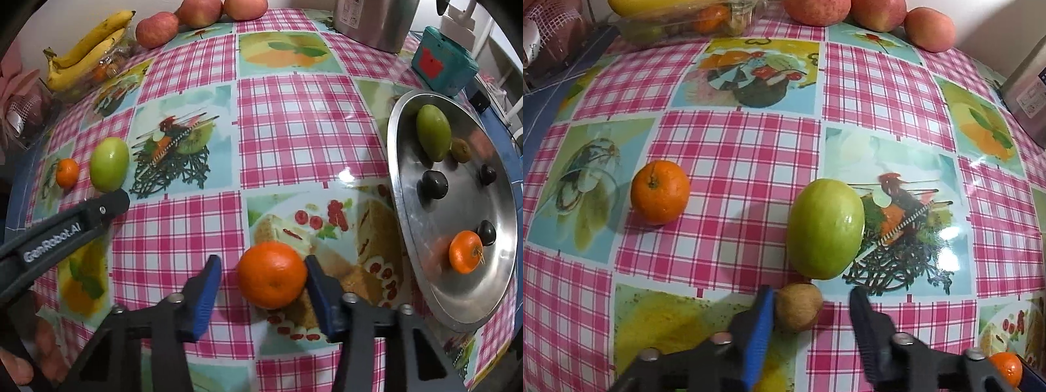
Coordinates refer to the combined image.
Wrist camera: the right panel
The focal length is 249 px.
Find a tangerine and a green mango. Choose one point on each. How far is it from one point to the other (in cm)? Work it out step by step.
Tangerine: pixel (659, 191), depth ≈ 11.1 cm
Green mango: pixel (825, 228), depth ≈ 10.9 cm
Difference across the image ≈ 8.7 cm
Depth difference = 11.1 - 10.9 = 0.2 cm
Total distance = √(difference across the image² + depth difference²) = √(8.7² + 0.2²) = 8.7 cm
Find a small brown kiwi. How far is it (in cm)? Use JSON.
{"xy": [798, 306], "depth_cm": 11.1}
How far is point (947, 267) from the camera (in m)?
0.151
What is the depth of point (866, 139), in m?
0.171
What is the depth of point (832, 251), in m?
0.110
